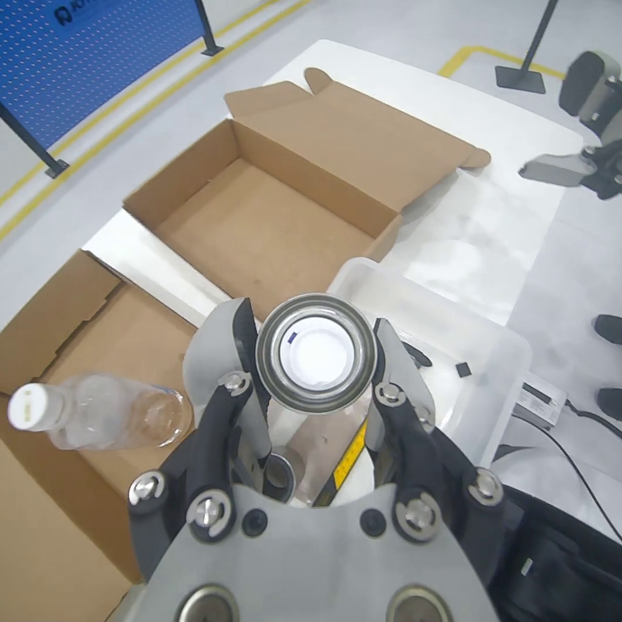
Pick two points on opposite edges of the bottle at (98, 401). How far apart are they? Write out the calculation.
Actual size ~ 6.3 cm
Edge pixels: (97, 373), (101, 451)
Apparent size = sqrt((101 - 97)**2 + (451 - 373)**2) = 78 px
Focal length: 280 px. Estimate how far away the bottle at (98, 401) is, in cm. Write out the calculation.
Distance from the camera = focal length * actual size / apparent size = 280 * 6.3 / 78 = 22.6 cm
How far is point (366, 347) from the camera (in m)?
0.101
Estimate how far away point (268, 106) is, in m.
0.472
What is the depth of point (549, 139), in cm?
47.5
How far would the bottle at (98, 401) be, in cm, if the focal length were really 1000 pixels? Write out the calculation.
Distance from the camera = focal length * actual size / apparent size = 1000 * 6.3 / 78 = 80.8 cm
